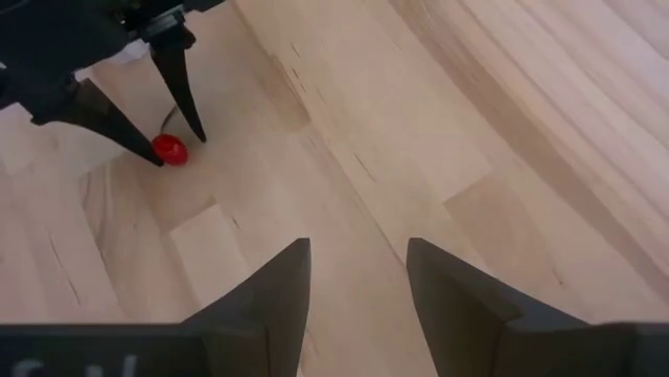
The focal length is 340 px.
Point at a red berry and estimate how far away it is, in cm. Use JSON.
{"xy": [170, 150], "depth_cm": 24.9}
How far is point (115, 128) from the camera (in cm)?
22.5
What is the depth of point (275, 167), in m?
0.257
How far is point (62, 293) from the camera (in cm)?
24.2
